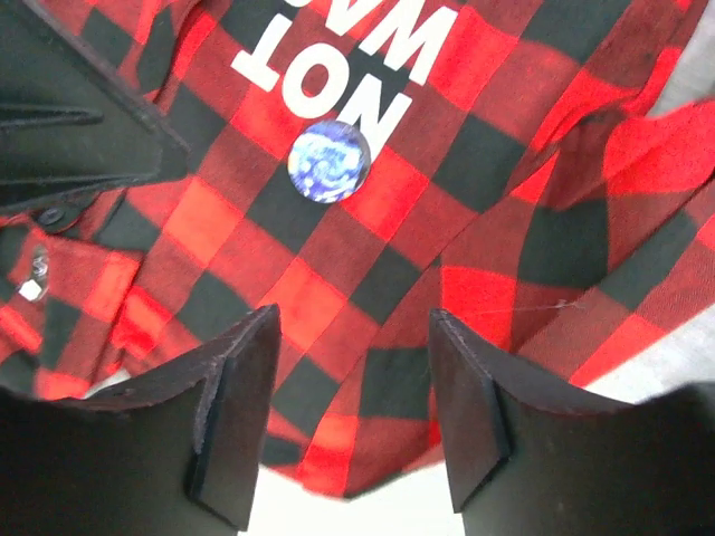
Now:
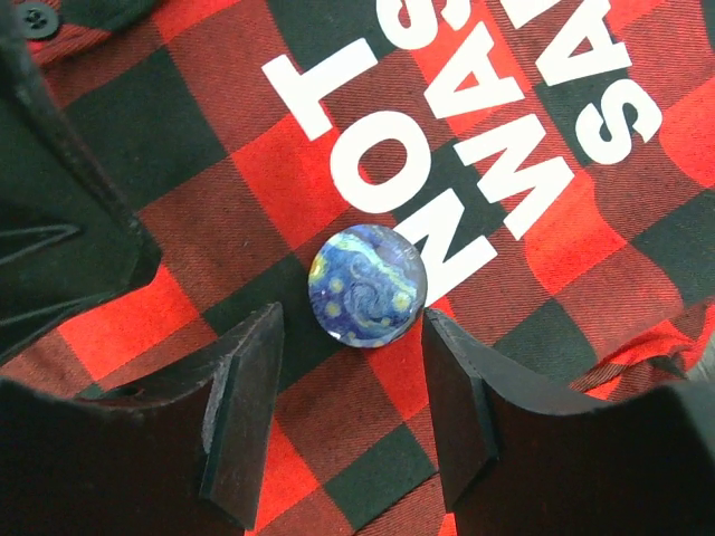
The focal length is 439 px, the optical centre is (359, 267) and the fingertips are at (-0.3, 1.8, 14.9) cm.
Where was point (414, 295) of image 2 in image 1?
[360, 153]
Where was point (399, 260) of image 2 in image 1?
[341, 135]
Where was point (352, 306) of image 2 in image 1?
[320, 175]
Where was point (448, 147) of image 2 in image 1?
[356, 49]
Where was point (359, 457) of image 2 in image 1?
[366, 275]
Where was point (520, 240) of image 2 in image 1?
[425, 83]
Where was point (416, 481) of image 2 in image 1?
[410, 283]
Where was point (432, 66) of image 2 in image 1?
[324, 4]
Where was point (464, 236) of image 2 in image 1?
[386, 99]
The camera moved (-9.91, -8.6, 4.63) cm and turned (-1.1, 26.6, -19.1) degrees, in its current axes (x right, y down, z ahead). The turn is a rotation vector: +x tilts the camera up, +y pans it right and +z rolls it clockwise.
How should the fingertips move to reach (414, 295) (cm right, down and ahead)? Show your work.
Match in image 1: (360, 153)
Lens distortion: small
Without the rotation = (360, 153) rotated by (1.1, -26.6, 19.1) degrees = (190, 104)
Disparity in x = 190 − 414 = -224 px
Pixels from centre = 190 − 359 = -169 px
Depth = (focal length × move right − pixels from centre × move ahead) ÷ disparity = (439 × (-9.91) − (-169) × 4.63) ÷ (-224) = (-4350.49 − (-782.47)) ÷ (-224) = -3568.02 ÷ (-224) = 15.9 cm
Right of the camera = (x − centre x) × depth ÷ focal length = (414 − 359) × 15.9 ÷ 439 = 2.0 cm
Down from the camera = (y − centre y) × depth ÷ focal length = (295 − 267) × 15.9 ÷ 439 = 1.0 cm
From the fingertips = (right, down, depth) − fingertips = (2.0, 1.0, 15.9) − (-0.3, 1.8, 14.9) = (2.3, -0.8, 1.0) cm
Between the fingers? maybe
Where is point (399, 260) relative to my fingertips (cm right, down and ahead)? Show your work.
Match in image 1: (341, 135)
Lens distortion: small
Without the rotation = (341, 135) rotated by (1.1, -26.6, 19.1) degrees = (175, 75)
Disparity in x = 175 − 399 = -224 px
Pixels from centre = 175 − 359 = -184 px
Depth = (focal length × move right − pixels from centre × move ahead) ÷ disparity = (439 × (-9.91) − (-184) × 4.63) ÷ (-224) = (-4350.49 − (-851.92)) ÷ (-224) = -3498.57 ÷ (-224) = 15.6 cm
Right of the camera = (x − centre x) × depth ÷ focal length = (399 − 359) × 15.6 ÷ 439 = 1.4 cm
Down from the camera = (y − centre y) × depth ÷ focal length = (260 − 267) × 15.6 ÷ 439 = -0.2 cm
From the fingertips = (right, down, depth) − fingertips = (1.4, -0.2, 15.6) − (-0.3, 1.8, 14.9) = (1.7, -2.0, 0.7) cm
Between the fingers? no
